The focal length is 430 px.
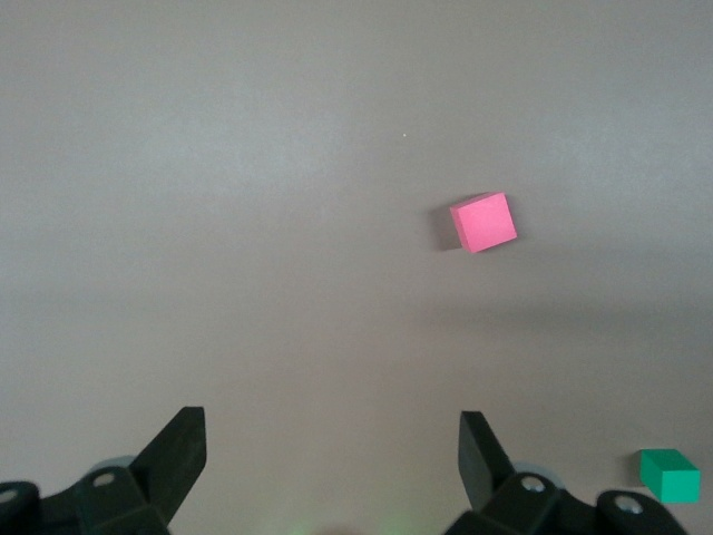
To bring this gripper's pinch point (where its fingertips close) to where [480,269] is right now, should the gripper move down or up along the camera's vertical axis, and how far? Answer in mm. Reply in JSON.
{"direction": "up", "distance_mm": 67}

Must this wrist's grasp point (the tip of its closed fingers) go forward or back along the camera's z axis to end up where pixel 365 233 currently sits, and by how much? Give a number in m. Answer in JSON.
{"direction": "forward", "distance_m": 0.436}

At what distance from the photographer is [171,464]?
12.3cm

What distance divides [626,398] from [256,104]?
66.8 cm

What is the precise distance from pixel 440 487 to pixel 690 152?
1.926 ft

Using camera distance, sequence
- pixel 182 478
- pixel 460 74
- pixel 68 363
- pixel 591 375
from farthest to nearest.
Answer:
pixel 68 363 > pixel 591 375 > pixel 460 74 > pixel 182 478

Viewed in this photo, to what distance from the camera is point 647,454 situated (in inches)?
24.77

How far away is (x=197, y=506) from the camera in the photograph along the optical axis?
2.281 feet

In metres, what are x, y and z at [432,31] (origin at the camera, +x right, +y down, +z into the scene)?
(0.093, -0.307, 0.548)

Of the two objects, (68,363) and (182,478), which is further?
(68,363)

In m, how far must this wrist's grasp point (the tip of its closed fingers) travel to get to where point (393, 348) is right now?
0.470

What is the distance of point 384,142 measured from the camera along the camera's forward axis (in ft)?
1.890

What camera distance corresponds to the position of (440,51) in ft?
1.809

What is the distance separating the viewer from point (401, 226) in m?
0.595

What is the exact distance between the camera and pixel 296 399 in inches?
25.63

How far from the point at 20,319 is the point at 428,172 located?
0.647 m

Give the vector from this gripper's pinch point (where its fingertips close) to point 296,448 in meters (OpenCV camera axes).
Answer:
(-0.087, 0.211, 0.502)

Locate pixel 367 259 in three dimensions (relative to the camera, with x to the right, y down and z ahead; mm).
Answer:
(10, -18, 606)

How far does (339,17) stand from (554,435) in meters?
0.658

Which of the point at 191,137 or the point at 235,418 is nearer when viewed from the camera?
the point at 191,137

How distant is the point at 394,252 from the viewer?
23.72 inches

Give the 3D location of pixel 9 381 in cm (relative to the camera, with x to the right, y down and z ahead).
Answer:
(-55.1, 17.2, 67.3)

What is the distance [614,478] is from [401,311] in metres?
0.415

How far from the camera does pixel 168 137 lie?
0.591 m

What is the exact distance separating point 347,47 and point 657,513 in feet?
1.912

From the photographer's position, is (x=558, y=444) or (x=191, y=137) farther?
(x=558, y=444)

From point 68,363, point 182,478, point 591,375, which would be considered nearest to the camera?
point 182,478
